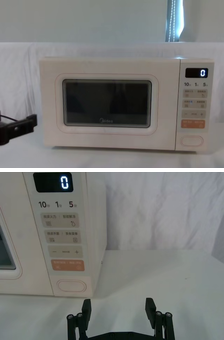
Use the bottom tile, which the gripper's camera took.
Q: length the oval open button at pixel (71, 286) please
Round it.
A: 6 centimeters
Q: What's the z-distance of the oval open button at pixel (71, 286) from the camera? Round it.
A: 27 centimeters
